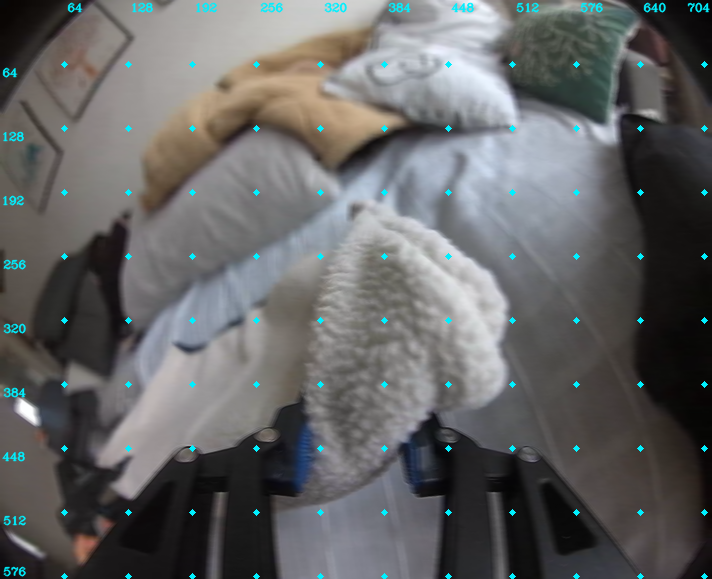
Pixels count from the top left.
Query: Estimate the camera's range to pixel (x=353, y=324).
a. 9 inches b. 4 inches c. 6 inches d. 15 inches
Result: b
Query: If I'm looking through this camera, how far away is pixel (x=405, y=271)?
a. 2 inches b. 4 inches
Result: b
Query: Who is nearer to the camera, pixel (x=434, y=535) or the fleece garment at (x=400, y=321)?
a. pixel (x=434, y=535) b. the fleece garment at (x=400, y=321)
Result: b
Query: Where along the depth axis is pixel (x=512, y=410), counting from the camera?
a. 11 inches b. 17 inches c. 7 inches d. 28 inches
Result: c
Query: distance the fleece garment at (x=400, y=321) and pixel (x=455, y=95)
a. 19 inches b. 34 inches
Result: a
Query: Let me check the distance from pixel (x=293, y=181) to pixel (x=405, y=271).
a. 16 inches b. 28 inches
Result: a
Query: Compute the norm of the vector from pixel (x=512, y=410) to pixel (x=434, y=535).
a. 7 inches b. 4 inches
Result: b
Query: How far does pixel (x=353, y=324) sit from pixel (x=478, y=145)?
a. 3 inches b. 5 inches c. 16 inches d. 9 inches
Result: c
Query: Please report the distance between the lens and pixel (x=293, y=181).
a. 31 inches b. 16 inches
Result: b
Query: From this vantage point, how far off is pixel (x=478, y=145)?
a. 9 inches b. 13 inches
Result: b
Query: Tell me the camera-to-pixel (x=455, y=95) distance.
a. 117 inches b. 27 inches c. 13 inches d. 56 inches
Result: c
